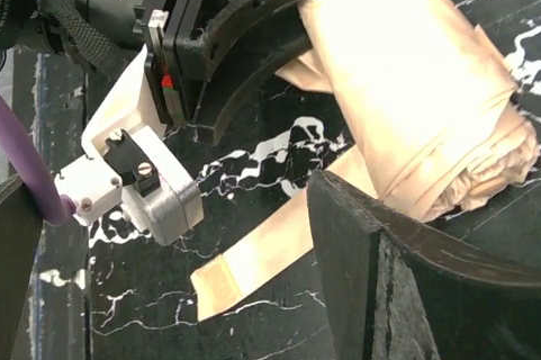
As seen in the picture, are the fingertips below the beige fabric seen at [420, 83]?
Yes
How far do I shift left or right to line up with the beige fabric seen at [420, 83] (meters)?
Right: 0.095 meters
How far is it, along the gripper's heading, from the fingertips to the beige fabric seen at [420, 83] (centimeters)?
Around 5.3 centimeters
